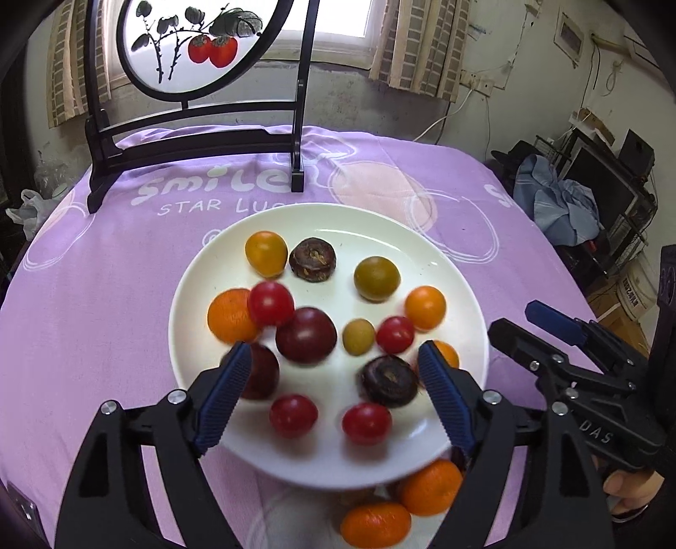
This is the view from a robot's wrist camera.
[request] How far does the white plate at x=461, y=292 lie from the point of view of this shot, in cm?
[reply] The white plate at x=461, y=292 sits about 22.9 centimetres away.
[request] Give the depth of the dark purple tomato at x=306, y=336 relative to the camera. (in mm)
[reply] It's 168 millimetres away.
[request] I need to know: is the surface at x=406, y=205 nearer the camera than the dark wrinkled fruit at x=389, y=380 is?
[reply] No.
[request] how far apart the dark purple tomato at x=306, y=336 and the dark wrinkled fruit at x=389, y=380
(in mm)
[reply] About 64 millimetres apart.
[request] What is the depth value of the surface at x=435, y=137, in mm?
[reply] Somewhere near 967 millimetres.
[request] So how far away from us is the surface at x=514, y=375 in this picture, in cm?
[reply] 20.5 centimetres, roughly.
